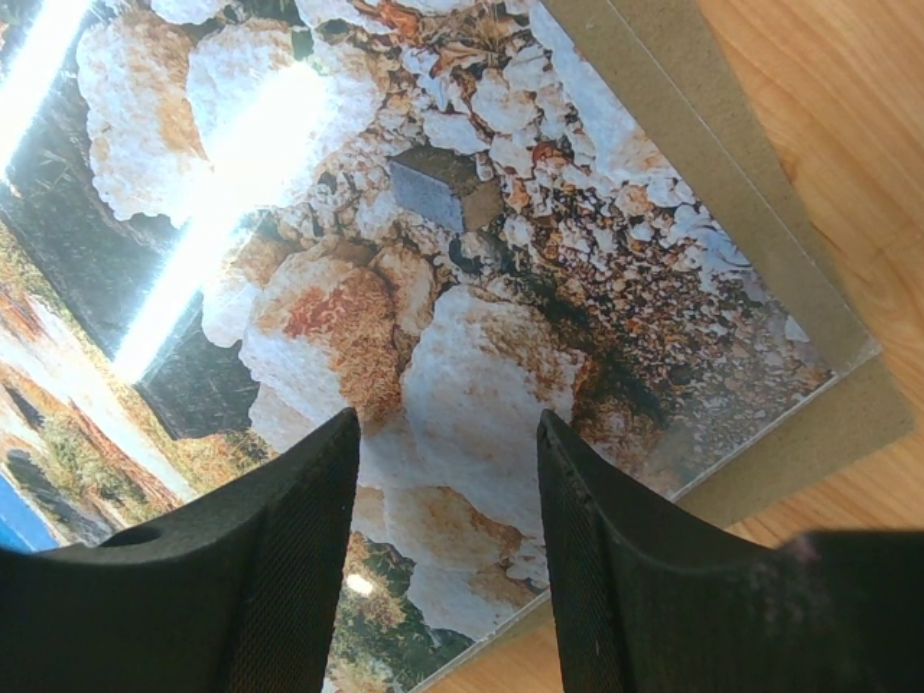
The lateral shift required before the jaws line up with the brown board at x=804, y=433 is 8.7 centimetres right.
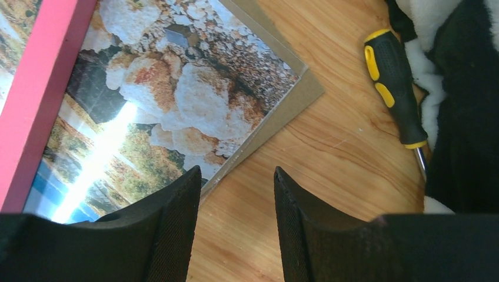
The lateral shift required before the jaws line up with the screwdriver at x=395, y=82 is 12.7 centimetres right.
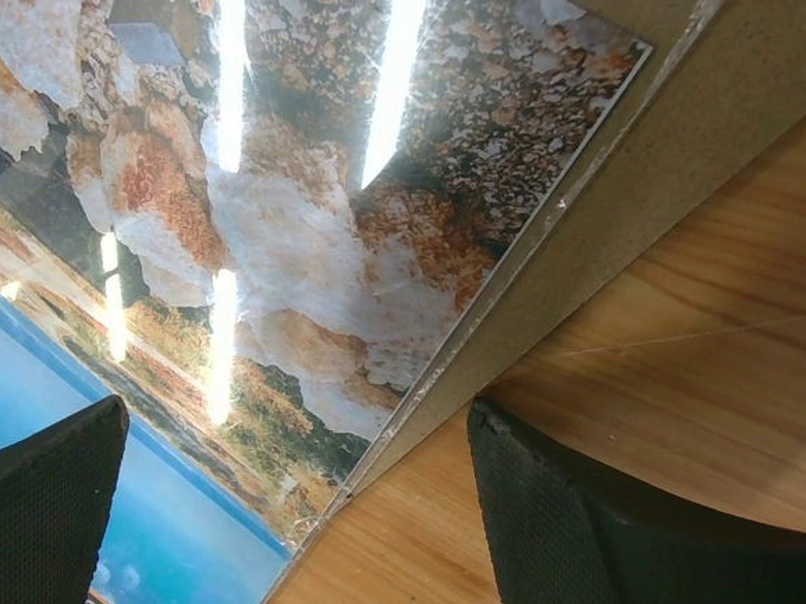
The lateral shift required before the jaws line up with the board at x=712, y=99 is 6.6 centimetres right.
